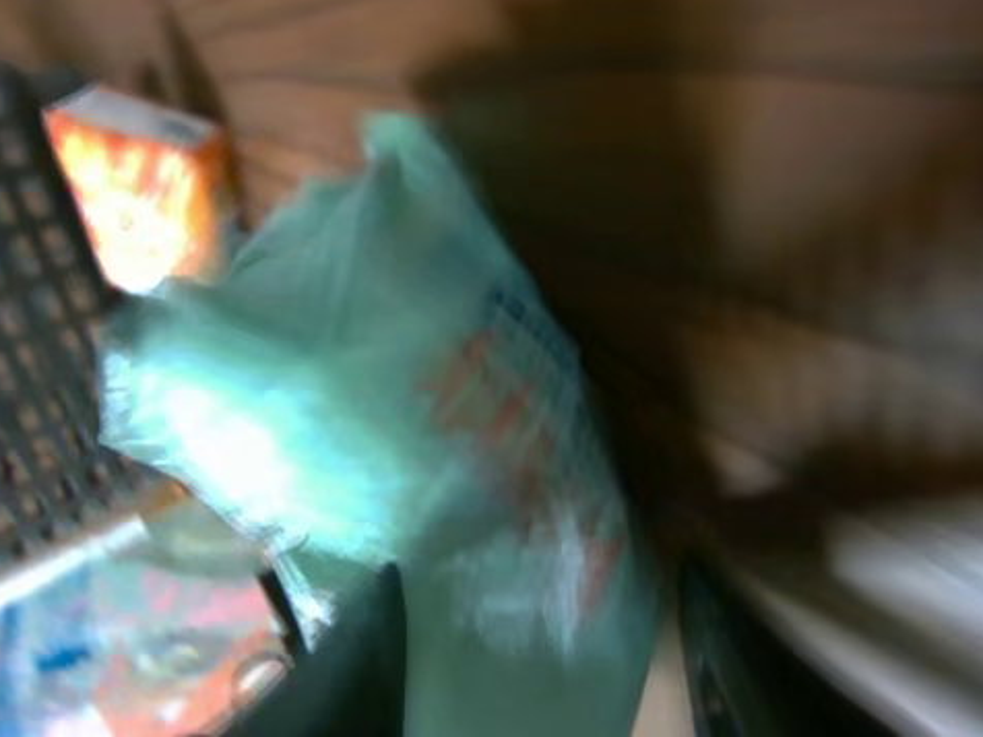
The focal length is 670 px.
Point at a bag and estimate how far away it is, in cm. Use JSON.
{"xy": [347, 387], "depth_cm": 9.1}
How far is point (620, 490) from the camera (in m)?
0.106
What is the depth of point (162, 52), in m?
0.246
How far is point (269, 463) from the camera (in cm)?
9.3
